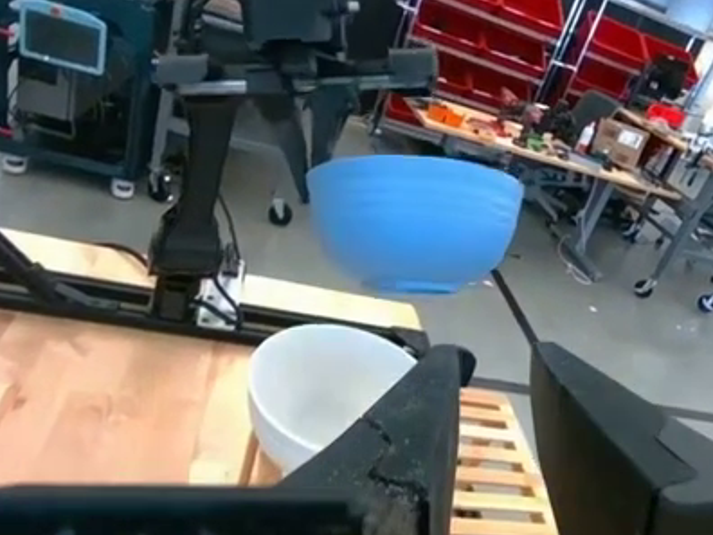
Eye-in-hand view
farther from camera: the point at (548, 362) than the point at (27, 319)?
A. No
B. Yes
A. No
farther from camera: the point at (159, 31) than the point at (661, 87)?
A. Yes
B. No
B. No
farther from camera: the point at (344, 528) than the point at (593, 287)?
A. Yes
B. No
B. No
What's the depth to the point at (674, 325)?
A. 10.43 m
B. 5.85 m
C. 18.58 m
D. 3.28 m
D. 3.28 m
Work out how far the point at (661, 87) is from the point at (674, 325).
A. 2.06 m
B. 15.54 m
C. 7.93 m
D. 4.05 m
A. 2.06 m
